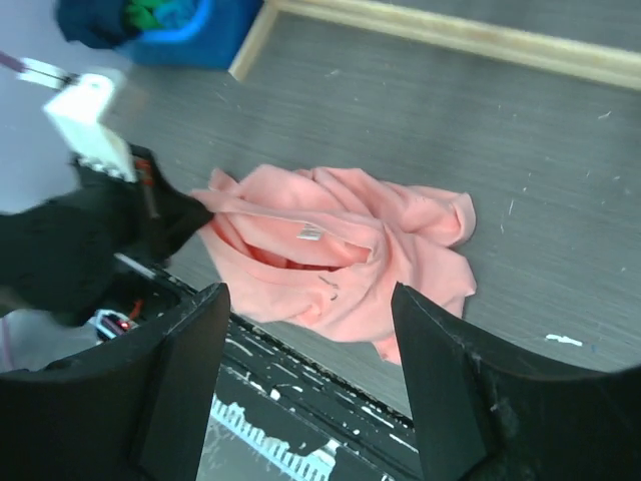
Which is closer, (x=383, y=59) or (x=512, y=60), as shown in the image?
(x=512, y=60)

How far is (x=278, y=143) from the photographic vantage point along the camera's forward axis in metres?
0.58

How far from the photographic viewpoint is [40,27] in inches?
25.76

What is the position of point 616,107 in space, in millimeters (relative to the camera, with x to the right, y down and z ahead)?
(328, -149, 423)

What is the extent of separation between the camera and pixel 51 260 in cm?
20.0

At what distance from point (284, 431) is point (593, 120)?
20.14 inches

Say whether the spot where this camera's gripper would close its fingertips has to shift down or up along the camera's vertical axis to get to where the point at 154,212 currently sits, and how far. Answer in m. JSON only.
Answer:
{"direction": "up", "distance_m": 0.043}

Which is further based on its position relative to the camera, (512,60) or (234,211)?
(512,60)

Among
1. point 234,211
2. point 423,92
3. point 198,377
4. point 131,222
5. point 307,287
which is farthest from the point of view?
point 423,92

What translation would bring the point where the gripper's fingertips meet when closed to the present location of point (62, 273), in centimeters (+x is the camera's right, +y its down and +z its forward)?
(-13.0, -0.3, 5.4)

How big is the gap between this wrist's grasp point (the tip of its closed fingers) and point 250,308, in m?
0.33

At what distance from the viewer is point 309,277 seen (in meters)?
0.44

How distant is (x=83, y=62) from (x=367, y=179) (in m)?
0.60

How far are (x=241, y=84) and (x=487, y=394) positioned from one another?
0.65m

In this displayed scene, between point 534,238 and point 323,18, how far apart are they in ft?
1.44

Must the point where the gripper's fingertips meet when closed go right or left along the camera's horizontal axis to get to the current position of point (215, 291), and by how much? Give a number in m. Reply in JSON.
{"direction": "left", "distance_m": 0.032}

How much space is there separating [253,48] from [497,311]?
525 mm

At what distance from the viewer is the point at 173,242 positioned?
0.36m

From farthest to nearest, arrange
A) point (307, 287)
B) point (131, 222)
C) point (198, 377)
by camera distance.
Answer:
point (307, 287)
point (131, 222)
point (198, 377)

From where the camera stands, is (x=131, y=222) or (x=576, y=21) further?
(x=576, y=21)

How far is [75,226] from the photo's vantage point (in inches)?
8.28

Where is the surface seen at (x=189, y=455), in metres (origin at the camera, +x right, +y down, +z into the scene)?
(-0.034, 0.057, 0.106)

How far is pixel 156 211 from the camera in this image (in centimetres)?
31.1

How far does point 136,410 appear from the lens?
0.245 ft

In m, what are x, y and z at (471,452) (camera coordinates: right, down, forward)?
(0.031, 0.041, 0.077)

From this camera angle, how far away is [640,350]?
1.235 ft

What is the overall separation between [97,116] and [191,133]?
0.42 metres
